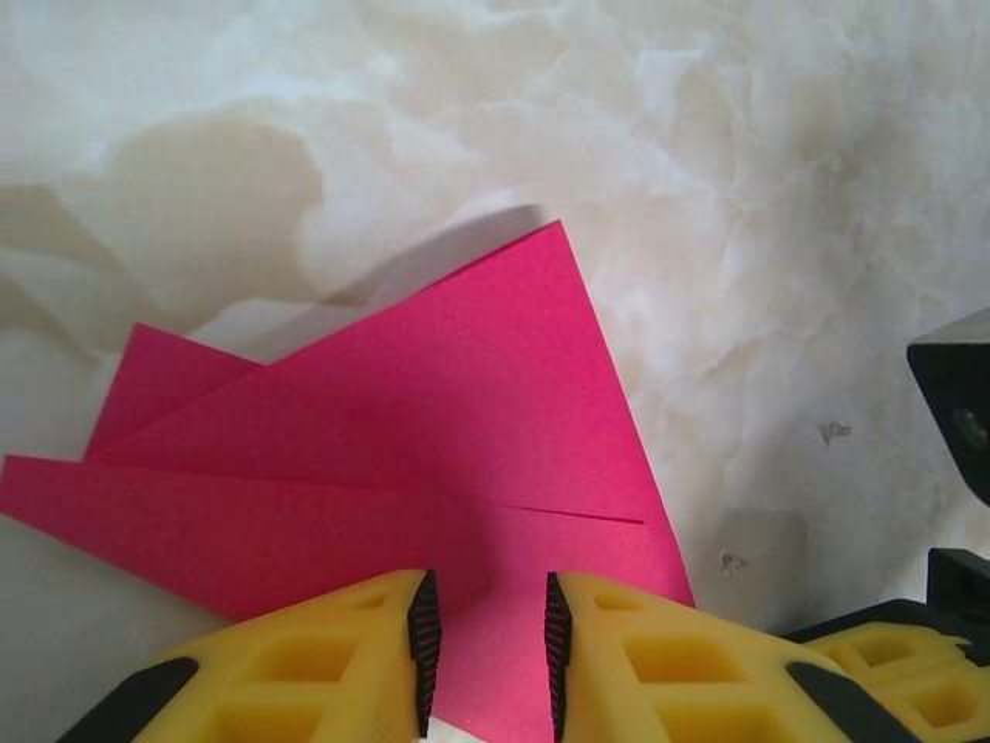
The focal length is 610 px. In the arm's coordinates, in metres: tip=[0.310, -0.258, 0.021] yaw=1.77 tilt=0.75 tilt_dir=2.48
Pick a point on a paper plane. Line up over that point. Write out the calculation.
Paper plane: at (404, 449)
Where the gripper would land: (466, 587)
Offset right in the picture ~ -0.012 m
Offset up in the picture ~ 0.023 m
Picture right, in the arm's axes = (cos(yaw), sin(yaw)) = (cos(1.77), sin(1.77)) = (-0.198, 0.980)
Picture up, in the arm's axes = (-sin(yaw), cos(yaw)) = (-0.980, -0.198)
Move = offset right * picture right + offset up * picture up = -0.012 * (-0.198, 0.980) + 0.023 * (-0.980, -0.198) = (-0.020, -0.016) m
Target = tip + move = (0.310, -0.258) + (-0.020, -0.016) = (0.290, -0.274) m
Length of the move = sqrt((-0.020)**2 + (-0.016)**2) = 0.026 m
Lined up already (within 0.02 m)? 0.026 >= 0.02, so no
